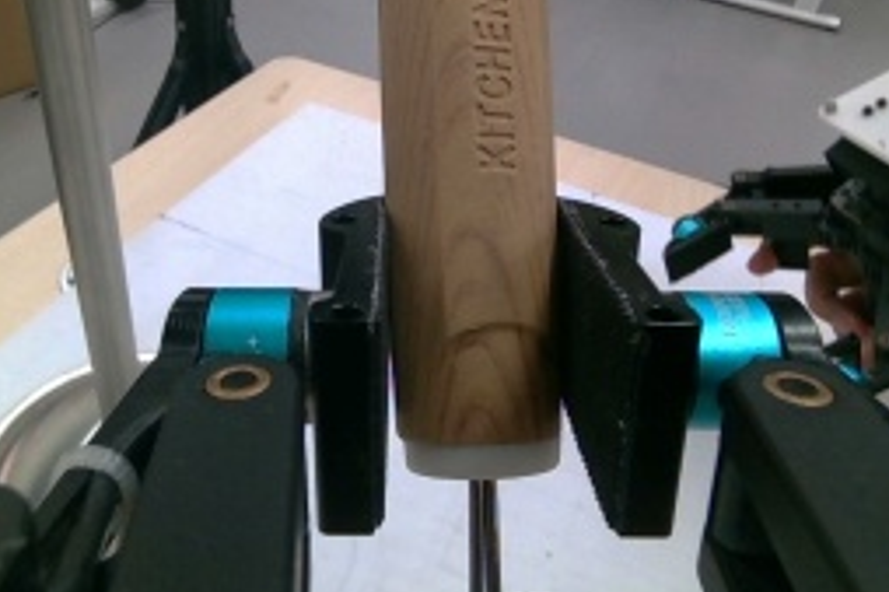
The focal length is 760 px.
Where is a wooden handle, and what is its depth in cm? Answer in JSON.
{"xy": [463, 8], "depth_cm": 9.5}
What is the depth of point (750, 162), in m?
1.999
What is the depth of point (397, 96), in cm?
9.8
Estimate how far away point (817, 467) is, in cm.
6.1
